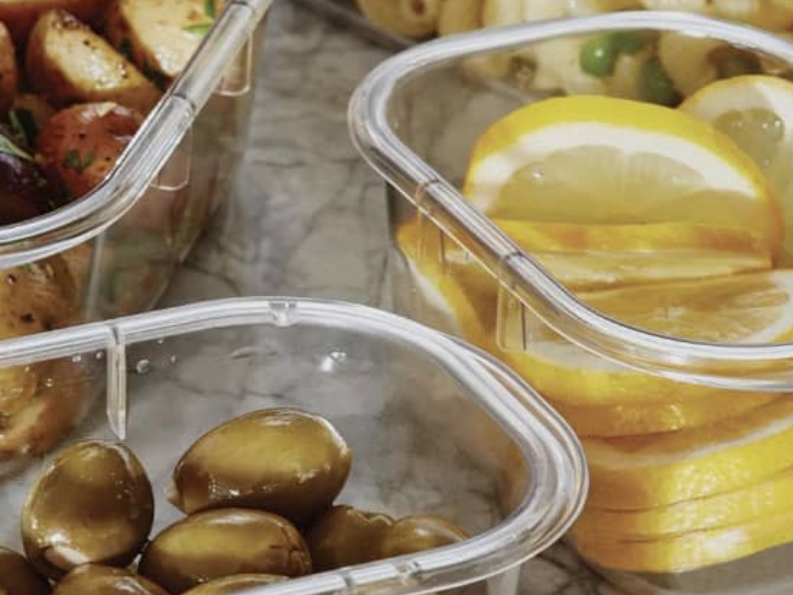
Find the distance between the lemon slice @ <617, 168> and the camera. I need it in millimeters. Just the number.
531
Estimate the actual length of the lemon slice @ <617, 168>. I need it in millimeters. Just the number.
58
